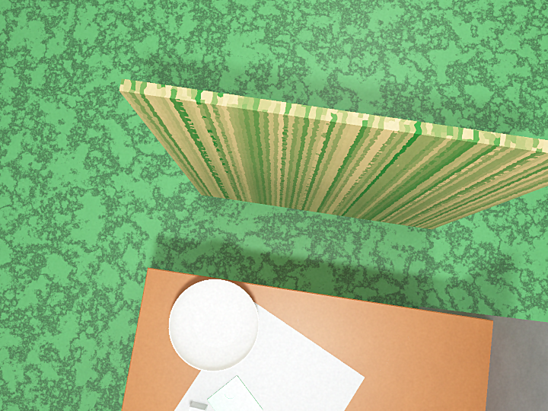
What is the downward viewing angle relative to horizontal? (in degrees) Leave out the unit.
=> 81
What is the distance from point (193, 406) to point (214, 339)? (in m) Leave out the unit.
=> 0.135
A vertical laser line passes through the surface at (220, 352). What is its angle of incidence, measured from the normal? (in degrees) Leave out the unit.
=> 39
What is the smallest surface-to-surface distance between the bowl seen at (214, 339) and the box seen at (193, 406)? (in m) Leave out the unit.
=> 0.077
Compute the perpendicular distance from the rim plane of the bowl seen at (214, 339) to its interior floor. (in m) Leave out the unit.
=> 0.071
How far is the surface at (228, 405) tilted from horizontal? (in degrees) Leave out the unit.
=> 0
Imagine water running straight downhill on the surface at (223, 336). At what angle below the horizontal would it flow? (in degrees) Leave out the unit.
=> 0
